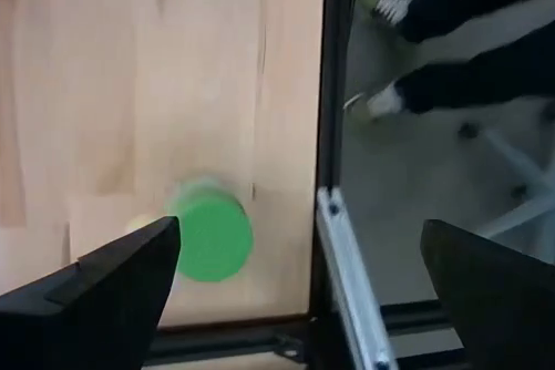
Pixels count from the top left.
- range to the green bottle at (x=209, y=232) from gripper tips: 9.7 cm
